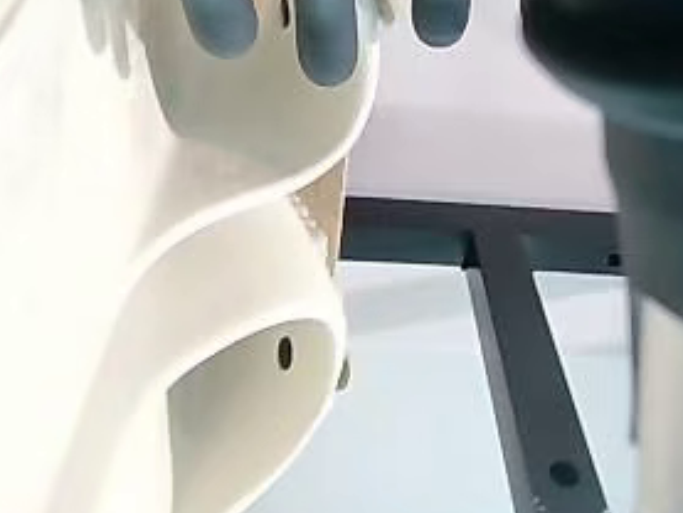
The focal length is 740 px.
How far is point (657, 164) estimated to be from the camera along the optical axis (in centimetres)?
5.6

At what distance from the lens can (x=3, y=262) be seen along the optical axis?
0.096 m

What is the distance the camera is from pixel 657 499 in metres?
0.082

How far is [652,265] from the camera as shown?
64mm

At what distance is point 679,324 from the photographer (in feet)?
0.210

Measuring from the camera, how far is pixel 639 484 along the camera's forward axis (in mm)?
85

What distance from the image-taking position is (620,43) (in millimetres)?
52

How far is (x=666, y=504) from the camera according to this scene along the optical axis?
0.081 metres

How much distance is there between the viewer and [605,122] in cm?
6.0
